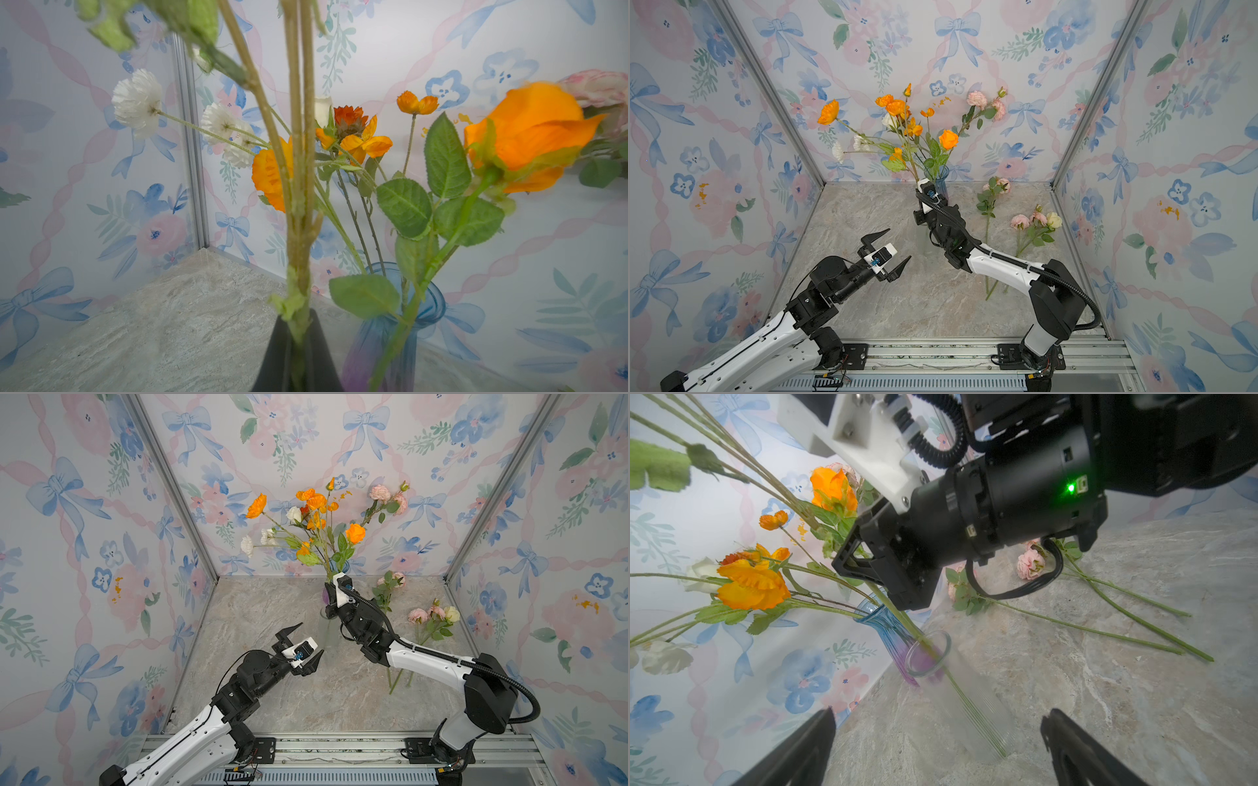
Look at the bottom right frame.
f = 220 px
[request] Align with the blue vase located at (x=889, y=638): left or right?
[reply] Left
